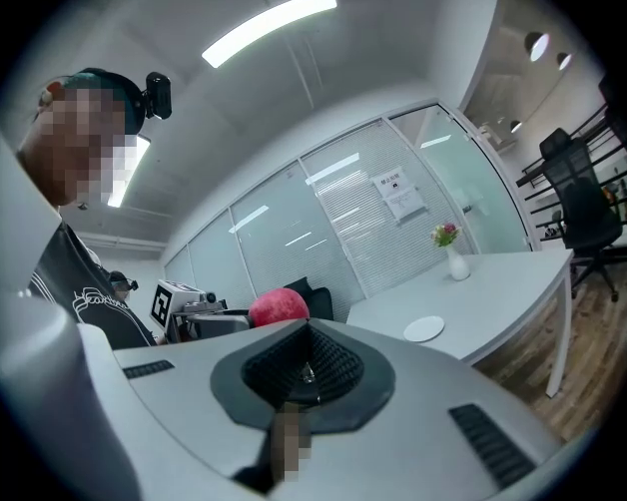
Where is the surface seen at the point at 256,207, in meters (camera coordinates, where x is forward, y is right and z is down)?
(1.724, -0.697, -0.526)

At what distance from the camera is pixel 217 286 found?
183.0cm

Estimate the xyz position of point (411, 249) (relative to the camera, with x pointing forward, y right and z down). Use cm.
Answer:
(121.2, 87.9, -1.1)

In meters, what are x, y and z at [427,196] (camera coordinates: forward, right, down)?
(1.189, 1.089, -0.514)

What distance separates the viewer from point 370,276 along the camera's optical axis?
4.267 feet

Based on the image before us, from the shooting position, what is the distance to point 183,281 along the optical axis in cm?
210.9

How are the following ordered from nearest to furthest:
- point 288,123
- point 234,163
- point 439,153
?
point 439,153
point 288,123
point 234,163

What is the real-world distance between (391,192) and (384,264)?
690mm

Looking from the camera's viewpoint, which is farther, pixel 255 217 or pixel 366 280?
pixel 255 217

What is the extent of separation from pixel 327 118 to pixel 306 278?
6.487ft

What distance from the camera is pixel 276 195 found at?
5.418ft

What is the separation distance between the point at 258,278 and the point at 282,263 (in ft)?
1.17

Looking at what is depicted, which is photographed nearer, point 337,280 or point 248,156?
point 337,280

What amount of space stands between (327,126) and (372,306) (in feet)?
6.66

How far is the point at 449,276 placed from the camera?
734 mm

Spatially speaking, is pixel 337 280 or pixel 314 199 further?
pixel 314 199

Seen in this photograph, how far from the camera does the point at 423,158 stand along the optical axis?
1.20 meters

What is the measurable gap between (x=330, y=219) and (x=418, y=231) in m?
0.83

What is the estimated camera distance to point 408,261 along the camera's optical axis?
1211 millimetres

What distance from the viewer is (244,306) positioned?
1.67 meters

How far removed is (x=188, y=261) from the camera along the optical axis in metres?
2.08

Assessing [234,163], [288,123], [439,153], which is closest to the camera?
[439,153]

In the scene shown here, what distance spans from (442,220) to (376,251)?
0.72 metres
